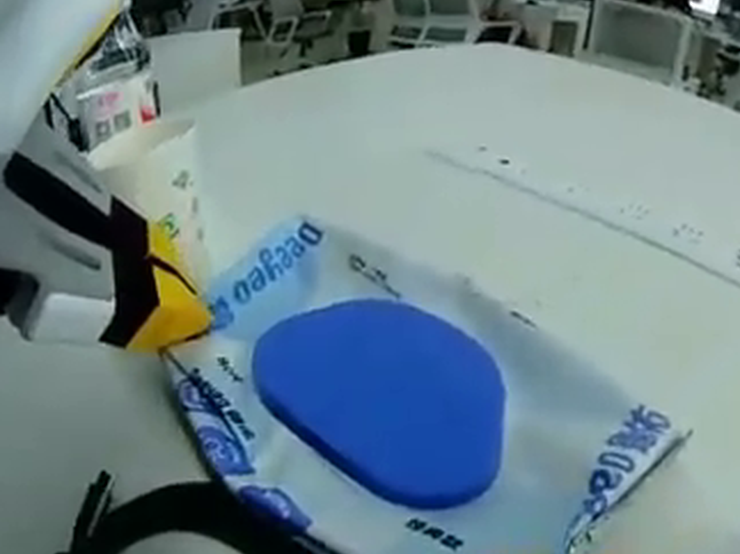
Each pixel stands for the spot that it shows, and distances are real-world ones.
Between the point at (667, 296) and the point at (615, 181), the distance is 15.4 centimeters.
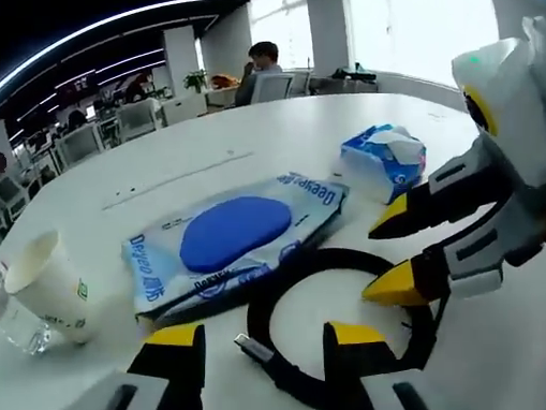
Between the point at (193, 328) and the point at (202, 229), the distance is 12.7 centimeters.
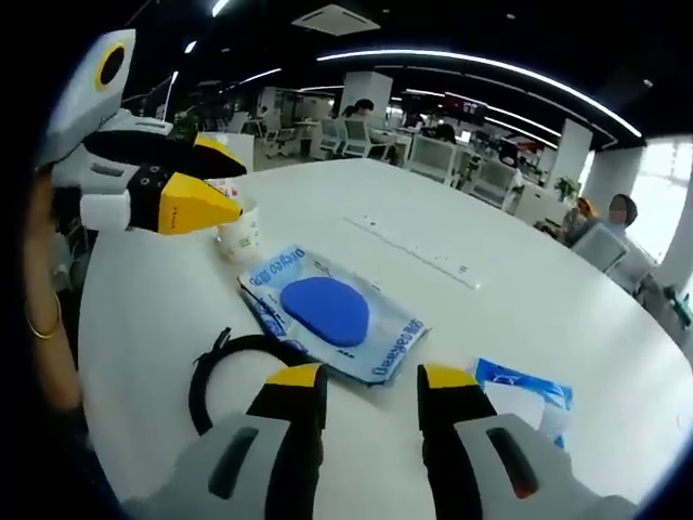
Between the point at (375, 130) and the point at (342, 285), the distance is 336.0 centimeters.
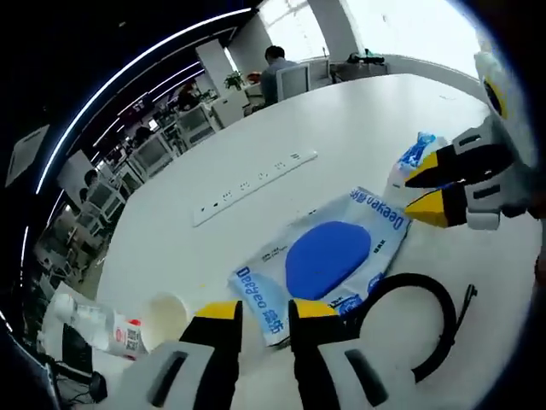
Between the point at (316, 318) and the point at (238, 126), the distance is 80.3 centimeters.
